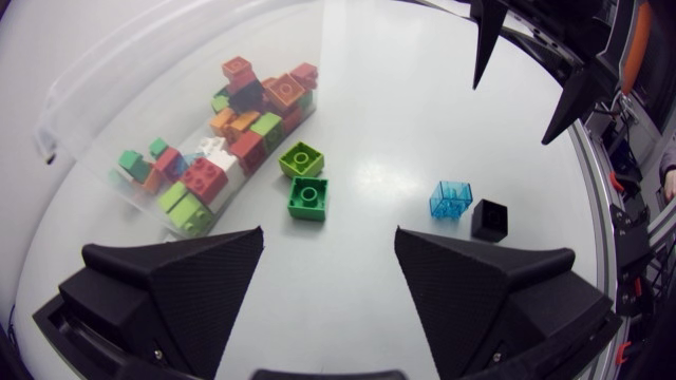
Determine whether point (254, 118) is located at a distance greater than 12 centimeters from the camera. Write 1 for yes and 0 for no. 1
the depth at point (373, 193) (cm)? Around 22.7 centimeters
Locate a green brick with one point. (307, 197)
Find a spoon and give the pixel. I don't see any spoon in this image.
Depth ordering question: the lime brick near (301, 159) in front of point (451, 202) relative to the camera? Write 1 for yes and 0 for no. 0
